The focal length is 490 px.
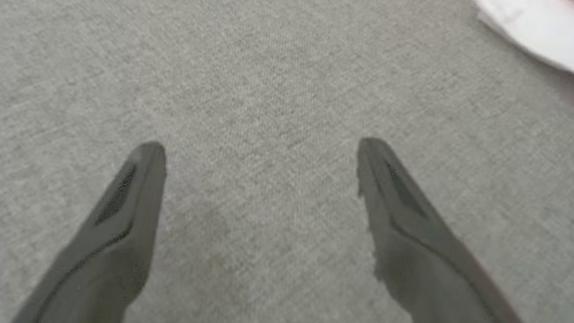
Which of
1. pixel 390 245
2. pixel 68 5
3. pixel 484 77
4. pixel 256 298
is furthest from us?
pixel 484 77

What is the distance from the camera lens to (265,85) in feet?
0.514

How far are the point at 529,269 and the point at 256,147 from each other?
79 mm

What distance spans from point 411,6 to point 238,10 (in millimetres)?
78

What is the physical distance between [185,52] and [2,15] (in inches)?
2.46

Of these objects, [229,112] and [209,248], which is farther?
[229,112]

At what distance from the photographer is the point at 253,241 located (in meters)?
0.122

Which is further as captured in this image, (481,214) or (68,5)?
(68,5)

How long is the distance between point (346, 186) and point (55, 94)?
8.7cm

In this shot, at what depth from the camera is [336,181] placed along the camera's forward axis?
0.456ft

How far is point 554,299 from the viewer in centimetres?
12.8

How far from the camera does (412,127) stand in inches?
6.30

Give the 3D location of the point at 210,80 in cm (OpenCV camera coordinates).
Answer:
(-2.4, -2.6, 15.2)

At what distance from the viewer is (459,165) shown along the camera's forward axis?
15.2 cm

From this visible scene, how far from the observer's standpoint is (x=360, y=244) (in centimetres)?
12.9

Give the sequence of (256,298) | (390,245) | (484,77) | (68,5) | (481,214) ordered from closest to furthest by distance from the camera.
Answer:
(390,245) → (256,298) → (481,214) → (68,5) → (484,77)

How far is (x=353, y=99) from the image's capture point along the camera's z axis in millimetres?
162

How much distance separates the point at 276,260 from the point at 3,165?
0.071 metres

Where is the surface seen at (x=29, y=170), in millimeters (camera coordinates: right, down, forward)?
(-64, 2, 118)

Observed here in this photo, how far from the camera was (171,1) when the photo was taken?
0.175 meters

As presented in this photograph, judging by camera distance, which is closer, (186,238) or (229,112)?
(186,238)

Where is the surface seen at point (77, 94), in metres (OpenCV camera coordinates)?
(-0.061, -0.020, 0.137)

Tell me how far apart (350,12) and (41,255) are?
14.4 centimetres
